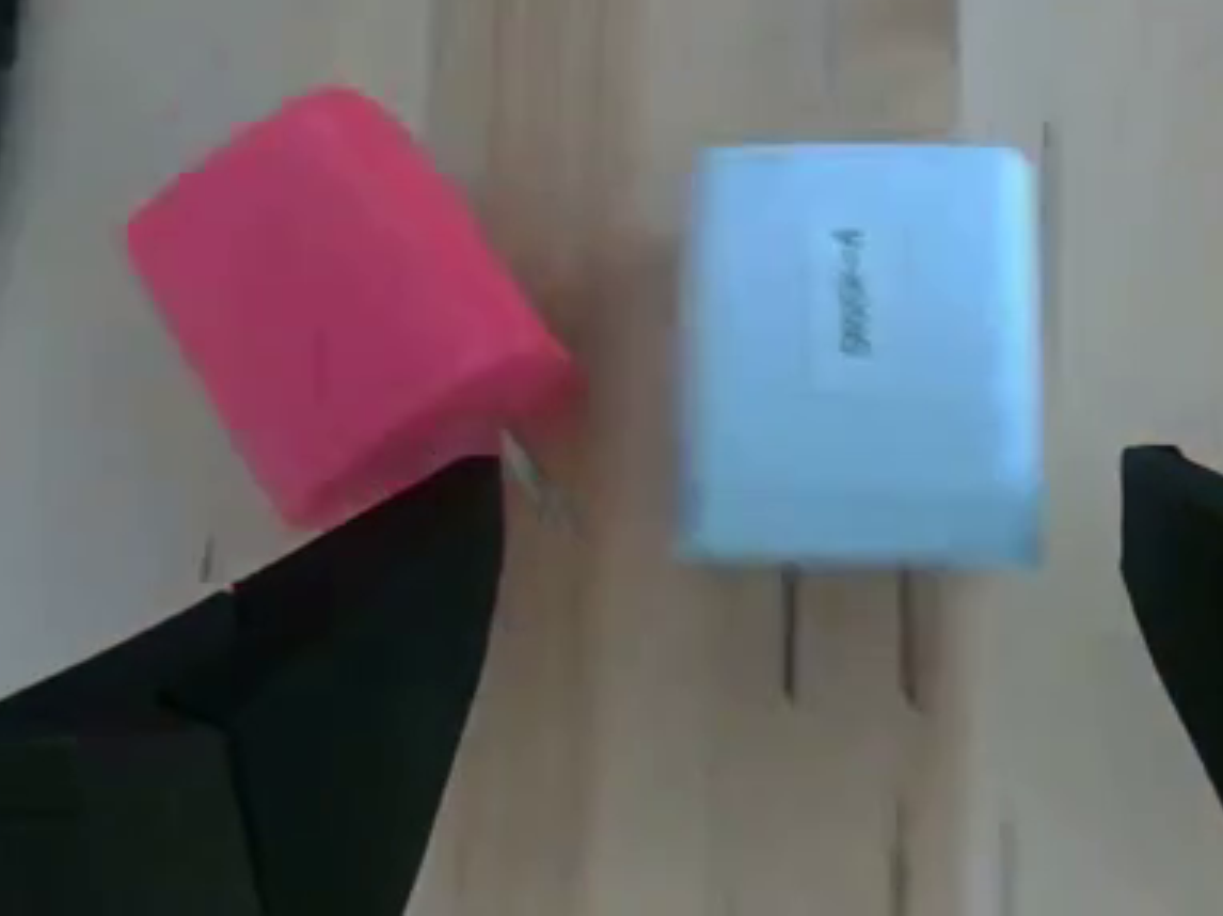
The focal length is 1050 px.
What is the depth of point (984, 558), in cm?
10.6
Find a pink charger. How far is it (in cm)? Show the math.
Location: (344, 353)
Endpoints: (218, 415), (485, 237)
Apparent size = sqrt((485 - 218)^2 + (415 - 237)^2) = 321 px
Real size: about 3.3 cm
Distance from the camera = focal length * real size / apparent size = 1050 * 3.3 / 321 = 10.8 cm
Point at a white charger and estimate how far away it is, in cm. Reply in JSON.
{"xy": [862, 353], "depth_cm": 11.0}
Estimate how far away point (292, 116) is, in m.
0.112
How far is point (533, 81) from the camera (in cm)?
14.7
